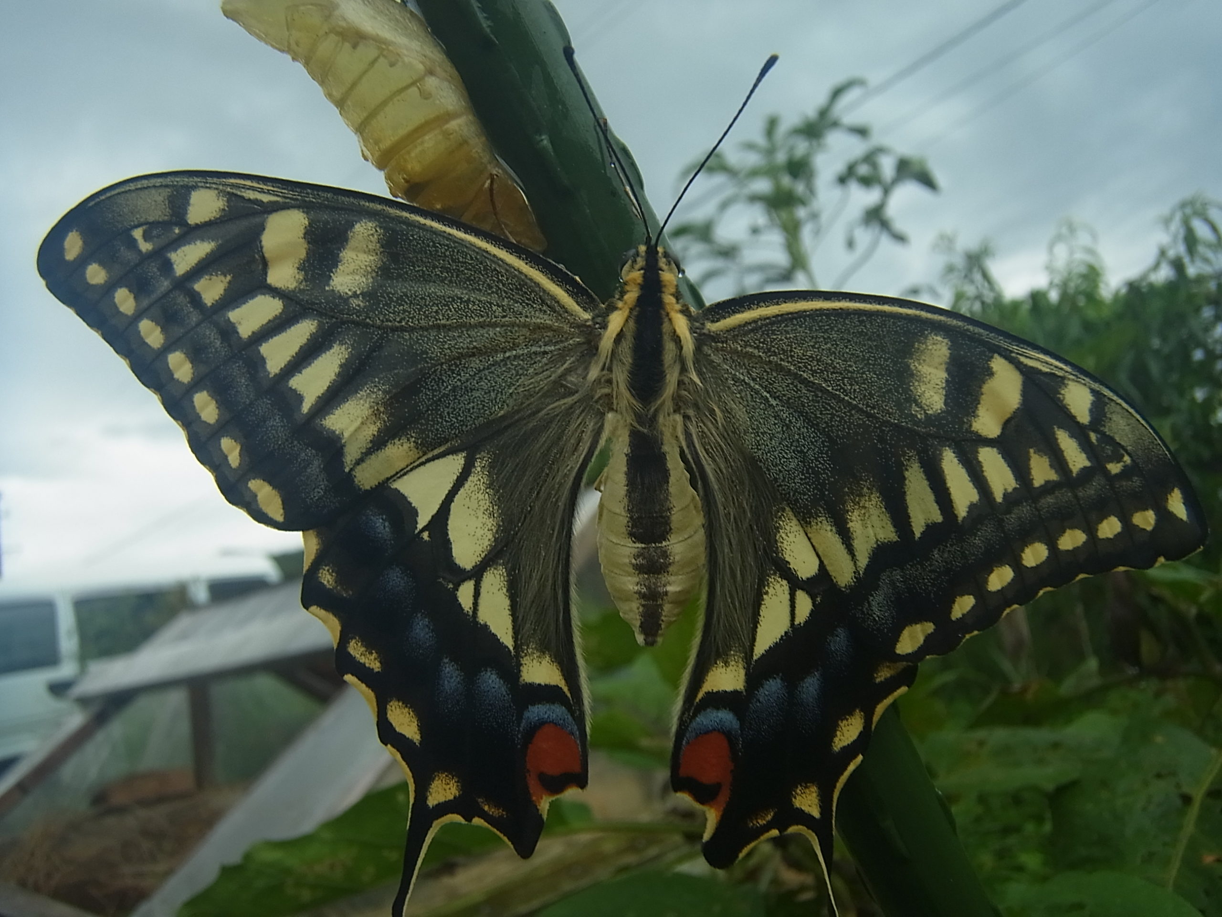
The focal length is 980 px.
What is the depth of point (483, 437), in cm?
7.5
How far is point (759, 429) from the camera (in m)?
0.073
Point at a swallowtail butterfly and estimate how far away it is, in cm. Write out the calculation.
Pixel: (705, 481)
Endpoints: (38, 267), (1193, 549)
Apparent size = sqrt((1193 - 38)^2 + (549 - 267)^2) = 1189 px
True size: about 8.4 cm
Depth = focal length * true size / apparent size = 980 * 8.4 / 1189 = 6.9 cm
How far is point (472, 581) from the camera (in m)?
0.072
